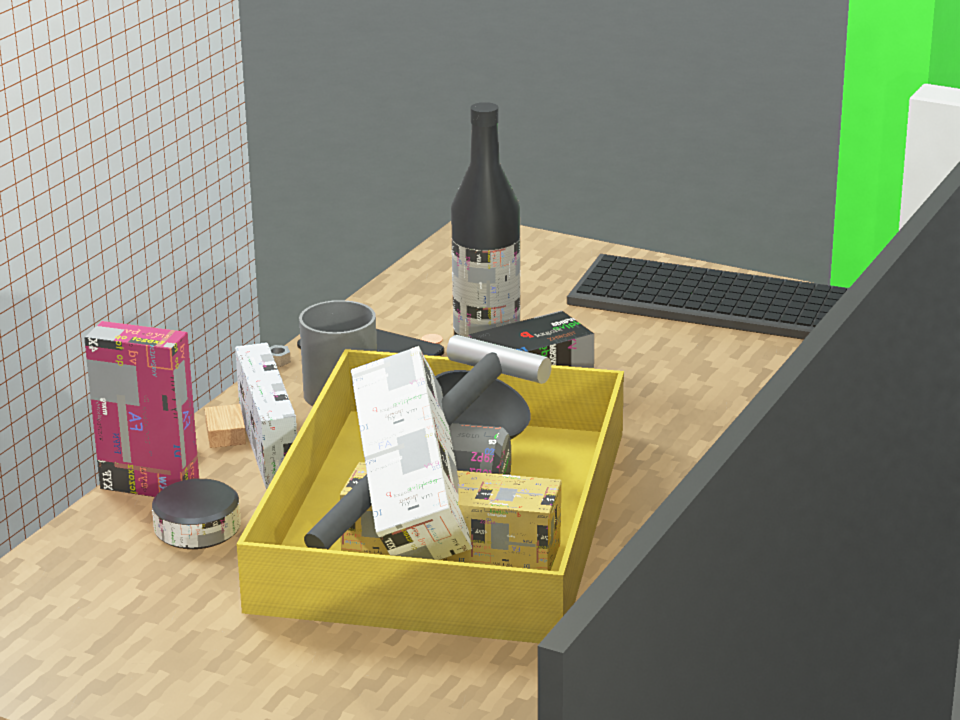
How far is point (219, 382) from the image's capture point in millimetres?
3037

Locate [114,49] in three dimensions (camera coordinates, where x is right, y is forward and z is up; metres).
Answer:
(-0.447, 2.663, 0.380)

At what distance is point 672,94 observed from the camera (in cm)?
577.4

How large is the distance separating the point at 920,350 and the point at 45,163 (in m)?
1.049

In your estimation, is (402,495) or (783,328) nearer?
(402,495)

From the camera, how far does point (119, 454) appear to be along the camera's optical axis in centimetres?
218.9

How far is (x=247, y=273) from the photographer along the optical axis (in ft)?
9.989

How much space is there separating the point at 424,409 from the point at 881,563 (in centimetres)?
56.7

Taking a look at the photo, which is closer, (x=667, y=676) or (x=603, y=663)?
(x=603, y=663)

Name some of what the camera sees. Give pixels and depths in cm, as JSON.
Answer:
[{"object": "hammer", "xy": [452, 406], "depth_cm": 213.3}, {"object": "can", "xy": [196, 513], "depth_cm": 210.3}]

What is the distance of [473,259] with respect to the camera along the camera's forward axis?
2377 millimetres

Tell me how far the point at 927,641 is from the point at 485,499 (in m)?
0.793

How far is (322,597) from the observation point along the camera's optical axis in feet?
6.512

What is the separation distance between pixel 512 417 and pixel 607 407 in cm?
10.7

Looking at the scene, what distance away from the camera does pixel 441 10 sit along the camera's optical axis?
643.9 centimetres

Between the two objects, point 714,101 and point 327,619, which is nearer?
point 327,619

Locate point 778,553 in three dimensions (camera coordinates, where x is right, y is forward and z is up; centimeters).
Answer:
(26.8, 195.7, -17.4)

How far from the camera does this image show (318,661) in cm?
194.0
